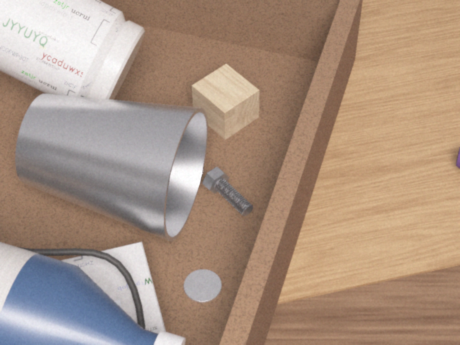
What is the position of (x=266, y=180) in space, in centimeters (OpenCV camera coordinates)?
(2.6, 0.5, 68.4)

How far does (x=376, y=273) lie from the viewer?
0.64m

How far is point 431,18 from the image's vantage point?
2.597ft

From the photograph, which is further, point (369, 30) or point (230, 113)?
point (369, 30)

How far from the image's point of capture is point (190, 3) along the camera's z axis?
0.75 metres

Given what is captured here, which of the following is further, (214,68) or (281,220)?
(214,68)

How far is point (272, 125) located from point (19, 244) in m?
0.20

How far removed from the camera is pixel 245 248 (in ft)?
2.13

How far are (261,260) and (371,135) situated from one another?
7.69 inches

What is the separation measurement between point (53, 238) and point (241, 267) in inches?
5.08

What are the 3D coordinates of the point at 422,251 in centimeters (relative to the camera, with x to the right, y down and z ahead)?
(12.9, 5.3, 64.9)

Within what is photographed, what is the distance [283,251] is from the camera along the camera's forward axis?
593 millimetres

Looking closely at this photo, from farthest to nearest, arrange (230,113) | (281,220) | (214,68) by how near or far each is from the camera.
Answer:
(214,68) → (230,113) → (281,220)

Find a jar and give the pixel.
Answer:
(67, 46)

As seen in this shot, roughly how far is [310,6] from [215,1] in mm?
76

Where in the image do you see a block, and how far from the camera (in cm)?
(226, 100), 69.1 cm

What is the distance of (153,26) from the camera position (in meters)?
0.78

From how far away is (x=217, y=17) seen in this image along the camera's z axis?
29.66 inches

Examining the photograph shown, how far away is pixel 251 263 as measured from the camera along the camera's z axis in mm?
555
